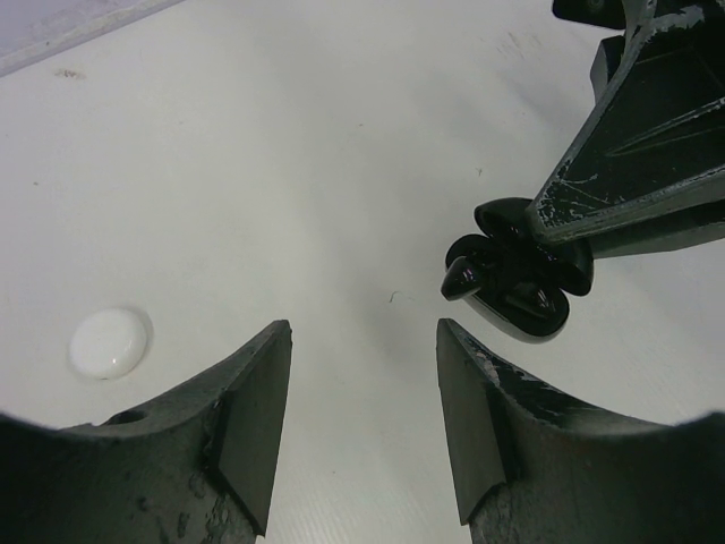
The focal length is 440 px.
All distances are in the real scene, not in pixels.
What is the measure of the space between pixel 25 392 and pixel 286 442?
7.34 inches

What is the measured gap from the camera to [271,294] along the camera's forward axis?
319 millimetres

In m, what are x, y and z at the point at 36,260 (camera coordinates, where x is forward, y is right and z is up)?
(0.342, -0.260, 0.009)

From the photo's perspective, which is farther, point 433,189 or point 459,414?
point 433,189

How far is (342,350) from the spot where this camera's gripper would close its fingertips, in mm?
155

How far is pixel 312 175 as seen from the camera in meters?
0.358

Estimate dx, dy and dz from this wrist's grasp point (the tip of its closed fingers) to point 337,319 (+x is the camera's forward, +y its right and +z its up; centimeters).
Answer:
(16.0, -2.0, -1.4)

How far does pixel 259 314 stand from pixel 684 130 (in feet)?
0.854

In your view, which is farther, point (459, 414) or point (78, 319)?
point (78, 319)

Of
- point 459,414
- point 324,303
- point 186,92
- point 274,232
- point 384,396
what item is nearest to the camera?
point 459,414

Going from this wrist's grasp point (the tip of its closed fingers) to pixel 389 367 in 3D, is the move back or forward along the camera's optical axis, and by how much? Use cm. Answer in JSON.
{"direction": "forward", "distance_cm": 14.4}

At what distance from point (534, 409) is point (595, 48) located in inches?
16.92

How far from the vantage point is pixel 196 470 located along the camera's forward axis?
0.065m

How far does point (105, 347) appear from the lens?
29.1 centimetres

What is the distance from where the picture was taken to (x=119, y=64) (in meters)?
0.423

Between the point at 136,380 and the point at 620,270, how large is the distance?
1.132ft

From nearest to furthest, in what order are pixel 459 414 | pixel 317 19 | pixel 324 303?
pixel 459 414, pixel 324 303, pixel 317 19

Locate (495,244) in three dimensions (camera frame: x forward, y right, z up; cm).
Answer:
(15.8, 4.5, 1.0)

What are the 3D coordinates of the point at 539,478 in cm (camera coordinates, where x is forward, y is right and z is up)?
(6.1, 2.4, -2.9)

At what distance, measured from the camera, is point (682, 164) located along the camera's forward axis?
5.32 inches

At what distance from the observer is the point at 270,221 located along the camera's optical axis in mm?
343

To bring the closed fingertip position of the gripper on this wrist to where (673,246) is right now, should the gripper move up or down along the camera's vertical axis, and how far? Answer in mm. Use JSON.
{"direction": "up", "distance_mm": 29}

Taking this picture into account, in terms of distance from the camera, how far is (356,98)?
0.388 meters

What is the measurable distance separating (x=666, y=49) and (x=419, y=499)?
0.249 m

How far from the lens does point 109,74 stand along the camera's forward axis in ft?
1.371

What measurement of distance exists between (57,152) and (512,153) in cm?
39.1

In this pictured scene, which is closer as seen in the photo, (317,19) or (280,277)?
(280,277)
